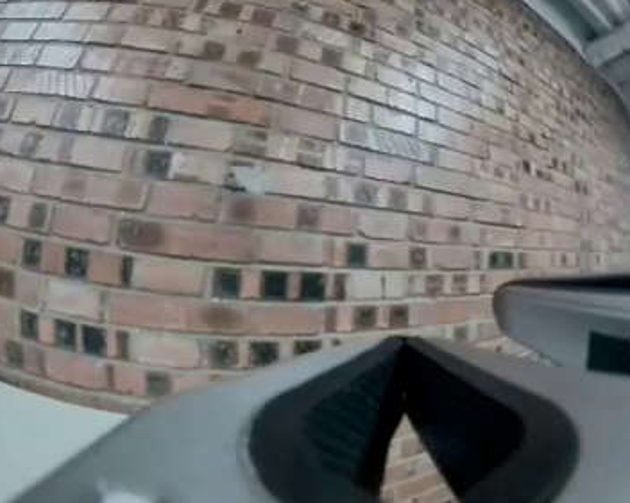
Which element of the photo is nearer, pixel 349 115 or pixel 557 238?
pixel 349 115

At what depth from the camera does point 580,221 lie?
0.68m

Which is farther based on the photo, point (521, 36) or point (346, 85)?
point (521, 36)

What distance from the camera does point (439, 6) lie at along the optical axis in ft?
1.81

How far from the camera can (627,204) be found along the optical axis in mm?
830

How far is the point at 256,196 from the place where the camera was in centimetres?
45.1

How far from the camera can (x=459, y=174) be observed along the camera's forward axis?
0.54 meters

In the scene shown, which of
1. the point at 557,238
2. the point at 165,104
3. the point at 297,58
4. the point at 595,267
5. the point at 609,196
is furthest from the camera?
the point at 609,196

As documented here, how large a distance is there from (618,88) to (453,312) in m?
2.37

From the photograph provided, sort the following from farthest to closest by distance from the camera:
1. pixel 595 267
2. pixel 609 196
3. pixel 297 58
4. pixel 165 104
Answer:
pixel 609 196, pixel 595 267, pixel 297 58, pixel 165 104

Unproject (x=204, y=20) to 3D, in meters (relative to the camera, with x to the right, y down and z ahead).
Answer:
(-0.248, -0.436, 0.423)

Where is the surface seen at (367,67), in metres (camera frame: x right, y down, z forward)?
(0.098, -0.402, 0.498)

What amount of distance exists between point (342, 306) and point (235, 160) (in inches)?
12.24

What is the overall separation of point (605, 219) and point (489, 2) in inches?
42.44

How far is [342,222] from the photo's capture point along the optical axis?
483 millimetres

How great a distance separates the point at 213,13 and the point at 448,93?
575mm

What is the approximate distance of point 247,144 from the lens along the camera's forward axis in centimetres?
44.7

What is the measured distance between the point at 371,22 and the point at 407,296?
647mm

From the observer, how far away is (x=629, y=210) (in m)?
0.83

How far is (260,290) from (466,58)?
2.646 feet

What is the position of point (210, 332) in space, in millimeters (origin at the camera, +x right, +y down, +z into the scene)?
(-166, 127, 434)

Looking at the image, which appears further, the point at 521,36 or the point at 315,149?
the point at 521,36

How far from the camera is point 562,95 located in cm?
69.6
